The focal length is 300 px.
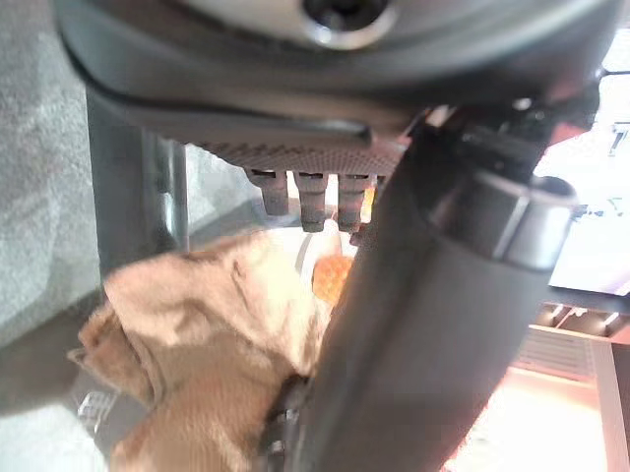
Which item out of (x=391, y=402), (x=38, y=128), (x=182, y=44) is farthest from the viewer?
(x=38, y=128)

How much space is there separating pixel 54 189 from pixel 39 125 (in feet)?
0.304

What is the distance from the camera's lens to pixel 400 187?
0.211 feet

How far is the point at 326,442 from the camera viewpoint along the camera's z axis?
7.8 centimetres

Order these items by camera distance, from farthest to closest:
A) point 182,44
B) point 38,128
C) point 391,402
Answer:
point 38,128 > point 391,402 > point 182,44

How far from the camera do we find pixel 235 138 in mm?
67

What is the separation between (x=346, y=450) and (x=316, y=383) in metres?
0.018

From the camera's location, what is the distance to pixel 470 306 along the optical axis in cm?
6.0

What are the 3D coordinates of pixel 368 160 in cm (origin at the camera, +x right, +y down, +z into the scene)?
(1.0, -2.2, 7.6)

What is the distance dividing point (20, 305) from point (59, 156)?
0.747ft

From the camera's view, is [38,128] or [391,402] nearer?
[391,402]

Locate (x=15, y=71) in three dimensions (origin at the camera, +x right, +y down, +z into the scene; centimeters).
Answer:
(-42.2, -23.5, 38.9)

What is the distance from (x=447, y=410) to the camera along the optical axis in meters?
0.066

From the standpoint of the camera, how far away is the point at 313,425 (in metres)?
0.082

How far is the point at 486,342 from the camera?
62 mm

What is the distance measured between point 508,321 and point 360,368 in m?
0.034

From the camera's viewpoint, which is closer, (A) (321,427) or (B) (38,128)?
(A) (321,427)

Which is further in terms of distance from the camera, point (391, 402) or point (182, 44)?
point (391, 402)

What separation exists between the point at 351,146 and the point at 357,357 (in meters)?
0.049

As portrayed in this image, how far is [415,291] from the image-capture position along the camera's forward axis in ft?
0.201

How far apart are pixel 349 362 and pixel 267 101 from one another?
0.199 feet

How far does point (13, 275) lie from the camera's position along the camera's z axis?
425 millimetres

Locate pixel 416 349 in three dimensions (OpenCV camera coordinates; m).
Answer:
(0.019, 0.022, 0.064)
